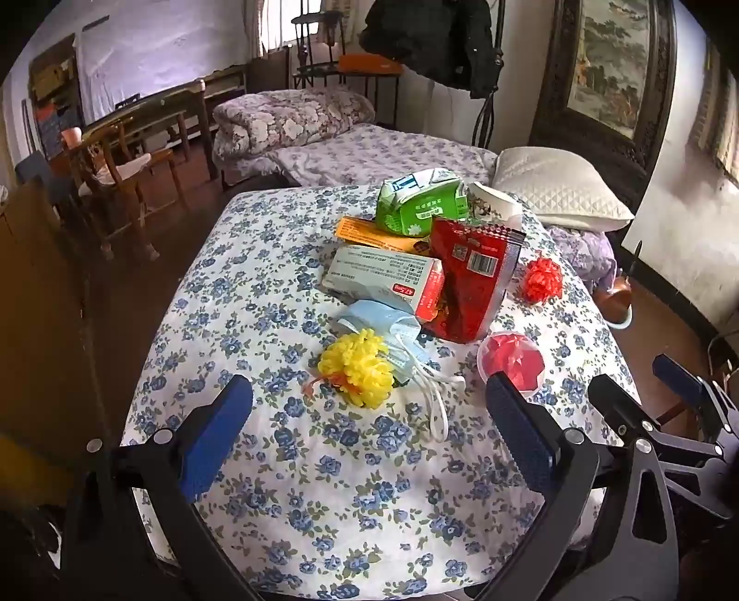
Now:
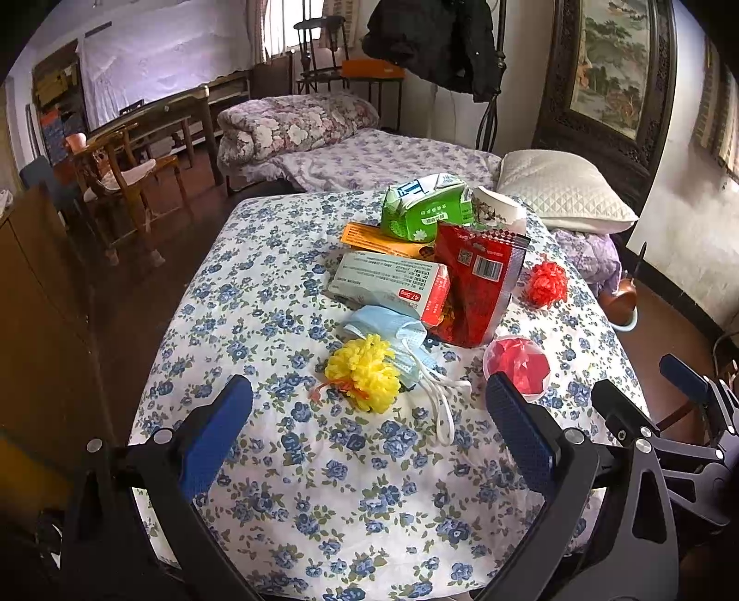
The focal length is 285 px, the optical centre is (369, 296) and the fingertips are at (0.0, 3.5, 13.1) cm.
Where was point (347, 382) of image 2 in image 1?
[340, 377]
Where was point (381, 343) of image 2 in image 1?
[374, 338]
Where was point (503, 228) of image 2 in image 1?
[499, 223]
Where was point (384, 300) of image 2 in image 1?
[378, 295]
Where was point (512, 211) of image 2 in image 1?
[508, 207]
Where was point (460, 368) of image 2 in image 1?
[454, 364]
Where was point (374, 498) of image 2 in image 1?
[367, 494]
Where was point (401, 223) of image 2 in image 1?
[395, 218]
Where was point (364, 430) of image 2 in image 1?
[357, 425]
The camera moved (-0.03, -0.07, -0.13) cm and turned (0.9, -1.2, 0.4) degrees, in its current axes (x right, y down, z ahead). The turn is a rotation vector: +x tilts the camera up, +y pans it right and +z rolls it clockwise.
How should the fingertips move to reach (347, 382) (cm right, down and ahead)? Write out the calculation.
Same point in image 1: (340, 377)
Lens distortion: small
Without the rotation = (340, 377) rotated by (-0.9, 1.2, -0.4) degrees = (346, 382)
Disparity in x = 346 − 347 = -1 px, too small to triangulate
Depth by eye ≈ 18.7 cm
Right of the camera ≈ -1.5 cm
Down from the camera ≈ 5.9 cm
From the fingertips = (right, down, depth) − fingertips = (-1.5, 5.9, 18.7) − (0.0, 3.5, 13.1) = (-1.5, 2.4, 5.6) cm
Is that point where the fingertips would close? no
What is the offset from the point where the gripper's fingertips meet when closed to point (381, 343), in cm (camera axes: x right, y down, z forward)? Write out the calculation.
Same point in image 1: (374, 338)
Lens distortion: small
Without the rotation = (374, 338) rotated by (-0.9, 1.2, -0.4) degrees = (380, 343)
Disparity in x = 380 − 381 = -1 px, too small to triangulate
Depth by eye ≈ 18.7 cm
Right of the camera = (x − centre x) × depth / focal length = (381 − 369) × 18.7 / 285 = 0.8 cm
Down from the camera = (y − centre y) × depth / focal length = (343 − 296) × 18.7 / 285 = 3.1 cm
From the fingertips = (right, down, depth) − fingertips = (0.8, 3.1, 18.7) − (0.0, 3.5, 13.1) = (0.8, -0.4, 5.6) cm
Is that point where the fingertips would close? no
